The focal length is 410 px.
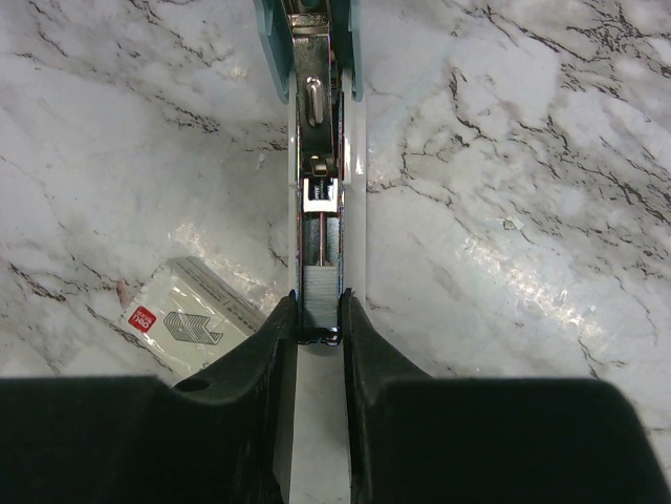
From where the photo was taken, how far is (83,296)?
0.583ft

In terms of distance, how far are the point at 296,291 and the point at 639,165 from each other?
0.442 feet

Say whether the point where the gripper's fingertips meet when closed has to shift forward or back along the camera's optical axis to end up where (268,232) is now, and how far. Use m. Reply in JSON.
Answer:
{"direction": "forward", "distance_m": 0.019}

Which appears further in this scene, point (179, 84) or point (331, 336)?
point (179, 84)

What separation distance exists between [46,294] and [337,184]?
142mm

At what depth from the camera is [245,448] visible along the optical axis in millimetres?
58

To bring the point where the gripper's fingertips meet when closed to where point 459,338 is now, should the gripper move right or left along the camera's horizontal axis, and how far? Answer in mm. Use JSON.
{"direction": "right", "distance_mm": 53}

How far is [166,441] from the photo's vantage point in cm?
4.0

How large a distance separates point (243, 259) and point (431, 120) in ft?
0.305

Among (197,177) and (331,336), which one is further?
(197,177)

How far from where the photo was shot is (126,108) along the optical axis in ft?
0.568

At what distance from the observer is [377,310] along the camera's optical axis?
16.3 cm

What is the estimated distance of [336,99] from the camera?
131 millimetres

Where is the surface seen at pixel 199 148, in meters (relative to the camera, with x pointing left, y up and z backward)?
(0.057, 0.044, -0.170)

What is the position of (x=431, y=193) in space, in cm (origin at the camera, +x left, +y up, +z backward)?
(-3.6, 2.3, -16.0)

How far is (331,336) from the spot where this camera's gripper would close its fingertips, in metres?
0.013

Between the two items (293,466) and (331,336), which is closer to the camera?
(331,336)

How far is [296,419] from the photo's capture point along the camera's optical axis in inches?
6.64

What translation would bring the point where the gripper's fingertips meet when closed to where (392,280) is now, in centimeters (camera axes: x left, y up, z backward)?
(-2.7, 0.9, -1.3)

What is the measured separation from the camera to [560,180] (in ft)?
0.506

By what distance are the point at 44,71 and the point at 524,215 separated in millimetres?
210

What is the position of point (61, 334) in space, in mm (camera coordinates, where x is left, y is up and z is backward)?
(122, -35, -180)

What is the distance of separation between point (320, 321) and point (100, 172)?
118mm

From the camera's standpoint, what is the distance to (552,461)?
0.030 metres

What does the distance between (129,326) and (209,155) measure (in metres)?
0.074
